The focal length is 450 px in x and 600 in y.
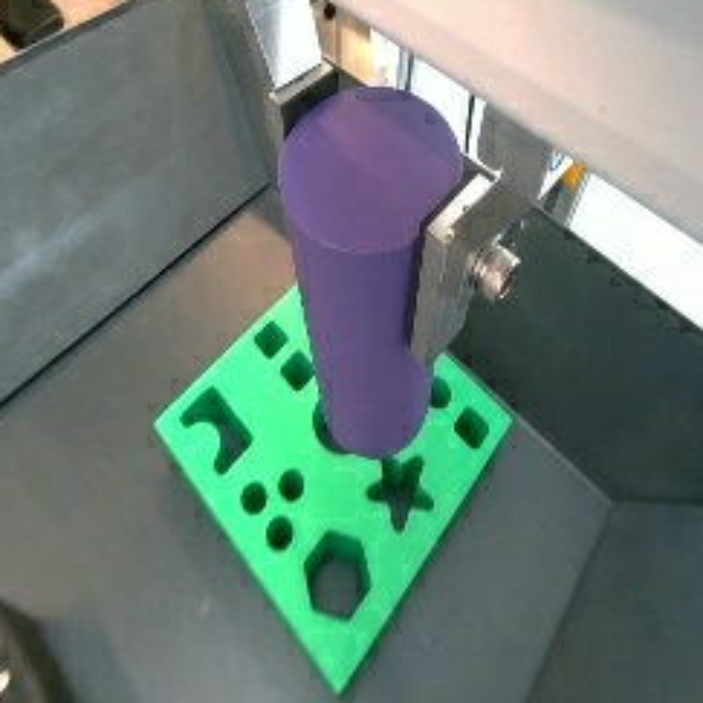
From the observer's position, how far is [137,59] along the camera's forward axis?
0.53m

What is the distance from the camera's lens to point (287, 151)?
12.4 cm

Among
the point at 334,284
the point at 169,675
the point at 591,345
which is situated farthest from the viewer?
the point at 591,345

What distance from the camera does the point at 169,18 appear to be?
1.794 ft

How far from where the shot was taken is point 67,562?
391 millimetres

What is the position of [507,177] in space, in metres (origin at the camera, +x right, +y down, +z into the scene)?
(0.034, -0.028, 0.098)

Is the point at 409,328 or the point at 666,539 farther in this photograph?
the point at 666,539

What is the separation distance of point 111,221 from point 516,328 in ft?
1.47

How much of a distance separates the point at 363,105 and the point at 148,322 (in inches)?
17.48

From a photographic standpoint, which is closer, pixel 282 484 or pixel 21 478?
pixel 282 484

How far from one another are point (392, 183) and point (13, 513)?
0.46 metres

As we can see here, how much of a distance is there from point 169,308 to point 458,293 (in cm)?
47.0

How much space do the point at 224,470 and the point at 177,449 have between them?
0.04 meters

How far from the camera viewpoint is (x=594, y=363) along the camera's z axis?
393 mm

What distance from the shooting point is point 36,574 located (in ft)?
1.27

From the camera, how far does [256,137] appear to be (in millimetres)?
601

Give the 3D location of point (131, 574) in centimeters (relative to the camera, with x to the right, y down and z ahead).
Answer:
(-19.3, 14.7, 39.0)

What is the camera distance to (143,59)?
1.739ft

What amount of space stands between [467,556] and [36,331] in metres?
0.47

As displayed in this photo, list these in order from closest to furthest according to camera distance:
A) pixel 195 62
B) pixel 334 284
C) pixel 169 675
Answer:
1. pixel 334 284
2. pixel 169 675
3. pixel 195 62

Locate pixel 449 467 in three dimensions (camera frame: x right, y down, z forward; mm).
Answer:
(85, 75, 392)

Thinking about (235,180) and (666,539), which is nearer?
(666,539)

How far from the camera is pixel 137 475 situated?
42.9 centimetres
